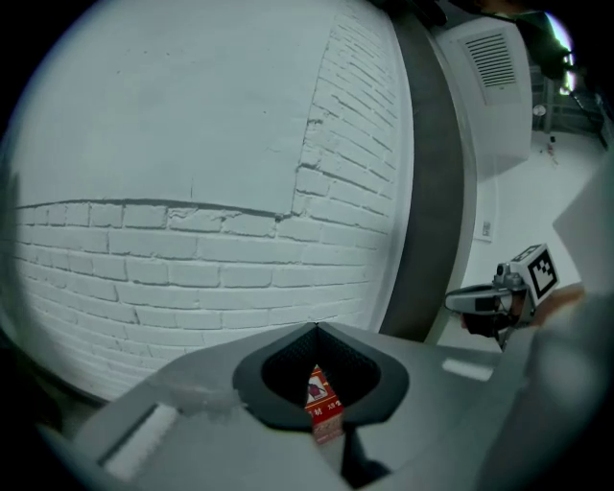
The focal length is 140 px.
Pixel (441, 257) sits 0.38m from the camera.
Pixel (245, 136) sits 0.25m from the camera.
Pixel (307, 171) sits 0.33m from the camera.
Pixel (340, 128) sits 0.34m from the camera.
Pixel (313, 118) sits 0.30m from the camera.
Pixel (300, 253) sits 0.37m from the camera.
